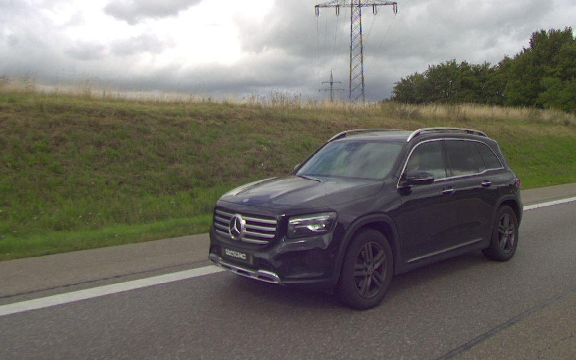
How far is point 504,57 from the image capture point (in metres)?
59.0

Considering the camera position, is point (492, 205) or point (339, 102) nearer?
point (492, 205)

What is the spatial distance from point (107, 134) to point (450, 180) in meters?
9.07

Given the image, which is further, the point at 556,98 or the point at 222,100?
the point at 556,98

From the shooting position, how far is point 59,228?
875 centimetres

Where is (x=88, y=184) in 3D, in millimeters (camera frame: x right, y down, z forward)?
(-4262, 93, 10278)

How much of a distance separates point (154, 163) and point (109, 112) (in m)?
2.02

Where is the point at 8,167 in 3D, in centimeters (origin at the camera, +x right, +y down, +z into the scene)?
(-570, -25, 974)

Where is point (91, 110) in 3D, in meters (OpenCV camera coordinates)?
(-5.03, -1.72, 12.18)

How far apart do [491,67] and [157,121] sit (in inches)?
2464

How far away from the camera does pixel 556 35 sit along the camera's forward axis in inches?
2068

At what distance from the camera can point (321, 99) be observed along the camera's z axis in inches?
779

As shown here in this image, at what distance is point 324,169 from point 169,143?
7.18 meters

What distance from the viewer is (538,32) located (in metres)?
54.5

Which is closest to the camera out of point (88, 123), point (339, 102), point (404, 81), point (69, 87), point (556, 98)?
point (88, 123)

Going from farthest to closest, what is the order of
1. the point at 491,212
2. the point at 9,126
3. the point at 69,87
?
the point at 69,87, the point at 9,126, the point at 491,212

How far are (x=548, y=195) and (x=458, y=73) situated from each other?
53007mm

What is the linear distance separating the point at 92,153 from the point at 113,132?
1089mm

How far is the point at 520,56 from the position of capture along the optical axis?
52540 millimetres

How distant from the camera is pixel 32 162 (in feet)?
33.1

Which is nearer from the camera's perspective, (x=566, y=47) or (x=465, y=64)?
(x=566, y=47)

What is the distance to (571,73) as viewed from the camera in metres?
49.5

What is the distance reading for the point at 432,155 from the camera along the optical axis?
545 cm
